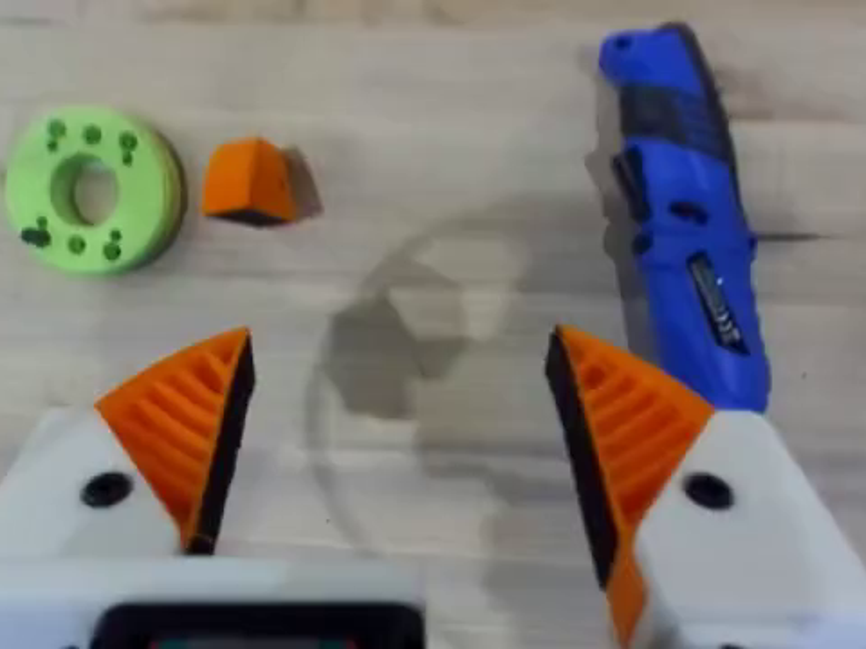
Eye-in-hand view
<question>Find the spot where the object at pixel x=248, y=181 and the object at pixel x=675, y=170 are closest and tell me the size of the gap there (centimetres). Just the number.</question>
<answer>15.4</answer>
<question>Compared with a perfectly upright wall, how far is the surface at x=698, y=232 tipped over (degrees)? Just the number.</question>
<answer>81</answer>
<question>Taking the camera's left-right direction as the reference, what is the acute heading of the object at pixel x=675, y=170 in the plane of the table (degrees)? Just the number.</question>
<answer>77</answer>
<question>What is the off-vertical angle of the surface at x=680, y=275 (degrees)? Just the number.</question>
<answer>63</answer>
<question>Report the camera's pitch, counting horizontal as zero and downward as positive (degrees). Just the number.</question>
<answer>86</answer>
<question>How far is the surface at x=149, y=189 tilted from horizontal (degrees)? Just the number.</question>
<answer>2</answer>
